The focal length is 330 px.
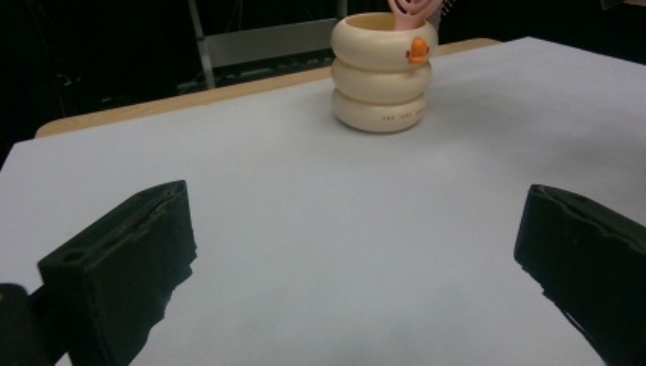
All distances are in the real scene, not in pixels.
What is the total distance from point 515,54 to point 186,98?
0.529m

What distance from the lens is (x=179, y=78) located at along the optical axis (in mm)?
1731

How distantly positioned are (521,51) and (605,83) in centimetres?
15.2

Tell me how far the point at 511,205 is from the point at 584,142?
14.4cm

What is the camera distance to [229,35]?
1622 mm

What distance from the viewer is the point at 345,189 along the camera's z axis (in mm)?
276

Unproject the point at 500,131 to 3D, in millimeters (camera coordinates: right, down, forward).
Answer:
(186, -54, 345)

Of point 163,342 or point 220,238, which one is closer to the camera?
point 163,342

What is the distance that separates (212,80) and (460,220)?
1682 mm

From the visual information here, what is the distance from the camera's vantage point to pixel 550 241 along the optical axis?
7.5 centimetres

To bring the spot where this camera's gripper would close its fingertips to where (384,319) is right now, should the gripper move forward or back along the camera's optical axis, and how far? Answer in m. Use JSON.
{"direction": "forward", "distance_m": 0.071}

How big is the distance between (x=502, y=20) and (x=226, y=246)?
1158 millimetres

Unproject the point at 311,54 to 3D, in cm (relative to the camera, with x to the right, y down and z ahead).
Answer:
(-6.8, -76.3, 194.9)

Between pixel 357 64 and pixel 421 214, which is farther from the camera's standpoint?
pixel 357 64

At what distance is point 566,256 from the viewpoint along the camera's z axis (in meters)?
0.071

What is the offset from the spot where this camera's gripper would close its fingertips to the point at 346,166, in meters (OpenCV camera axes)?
(0.012, -0.022, 0.188)

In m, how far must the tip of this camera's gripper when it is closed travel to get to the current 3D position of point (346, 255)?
0.116

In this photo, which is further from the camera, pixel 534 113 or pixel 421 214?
pixel 534 113

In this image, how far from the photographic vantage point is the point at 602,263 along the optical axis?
0.209ft

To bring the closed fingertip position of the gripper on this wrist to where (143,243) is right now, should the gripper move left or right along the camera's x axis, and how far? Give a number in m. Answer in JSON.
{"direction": "left", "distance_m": 0.046}

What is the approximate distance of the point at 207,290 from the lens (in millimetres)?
202

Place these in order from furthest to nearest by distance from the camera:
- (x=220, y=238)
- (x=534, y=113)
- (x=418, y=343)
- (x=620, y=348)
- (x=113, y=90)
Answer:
(x=113, y=90)
(x=534, y=113)
(x=220, y=238)
(x=418, y=343)
(x=620, y=348)

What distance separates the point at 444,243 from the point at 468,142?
14.6 centimetres

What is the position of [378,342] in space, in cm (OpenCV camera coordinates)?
(2.9, 8.4, 17.5)

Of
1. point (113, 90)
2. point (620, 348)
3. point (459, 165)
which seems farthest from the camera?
point (113, 90)

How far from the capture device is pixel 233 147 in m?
0.334

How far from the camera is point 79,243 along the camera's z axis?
0.197 ft
